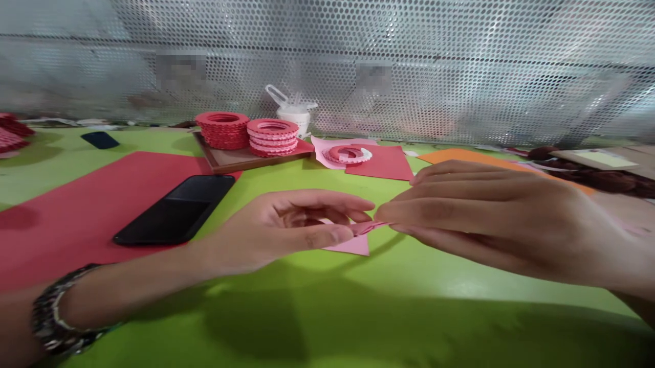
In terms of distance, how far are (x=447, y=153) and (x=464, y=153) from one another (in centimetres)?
7.5

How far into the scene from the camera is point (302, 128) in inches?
19.60

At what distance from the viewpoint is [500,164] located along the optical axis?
17.49 inches

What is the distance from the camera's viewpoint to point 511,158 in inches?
19.88

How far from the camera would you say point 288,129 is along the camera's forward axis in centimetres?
36.0

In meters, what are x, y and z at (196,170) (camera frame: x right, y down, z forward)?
(-0.261, -0.036, 0.337)

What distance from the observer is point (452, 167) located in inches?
4.26

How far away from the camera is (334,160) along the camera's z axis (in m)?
0.392

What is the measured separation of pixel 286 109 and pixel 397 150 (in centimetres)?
34.8

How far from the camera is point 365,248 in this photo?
0.193 metres

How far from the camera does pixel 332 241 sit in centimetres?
9.1

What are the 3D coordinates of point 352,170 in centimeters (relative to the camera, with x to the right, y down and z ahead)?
(6.8, -3.8, 36.8)

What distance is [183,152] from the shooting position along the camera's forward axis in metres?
0.391

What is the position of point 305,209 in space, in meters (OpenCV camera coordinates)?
(-0.015, 0.030, 0.138)
